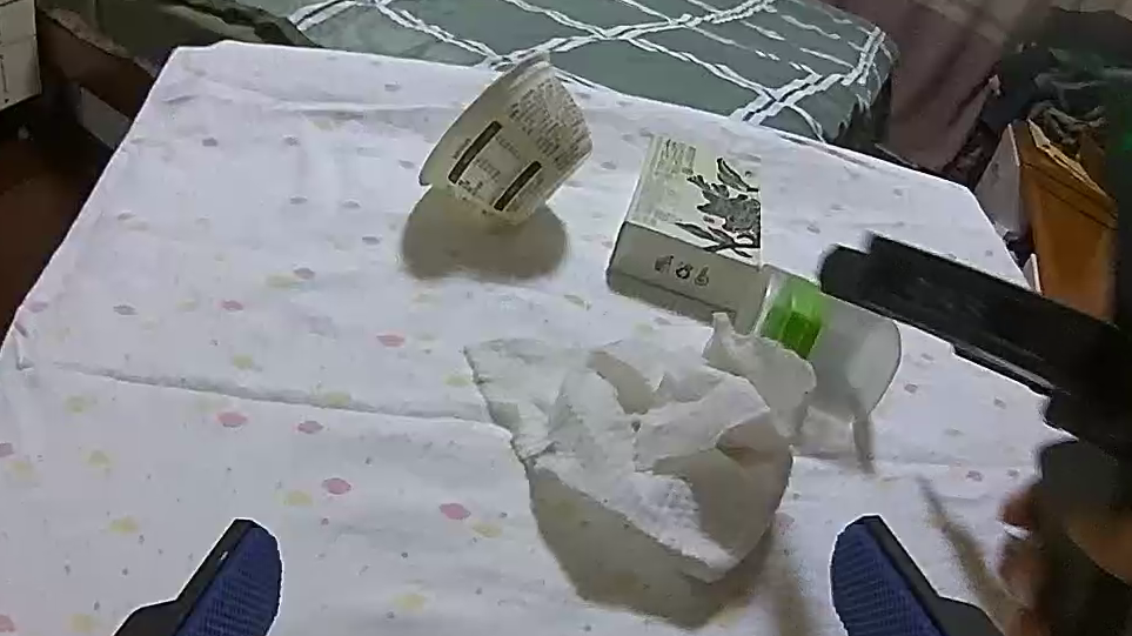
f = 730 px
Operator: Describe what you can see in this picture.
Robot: A crumpled white tissue, a small box with a plant design, a tilted cup-like tub with printed text and a clear container with a green band are on a white spotted cloth, with a black device at the right and two blue gripper fingers at the bottom.
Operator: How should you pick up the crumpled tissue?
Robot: Pinch it gently by a raised fold so that it doesn't tear.
Operator: If you stretched a string from the flat box seen at (690, 216) straight to the table seen at (226, 316), how long would it be?
Robot: 231 millimetres.
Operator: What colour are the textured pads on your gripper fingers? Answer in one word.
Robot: Blue
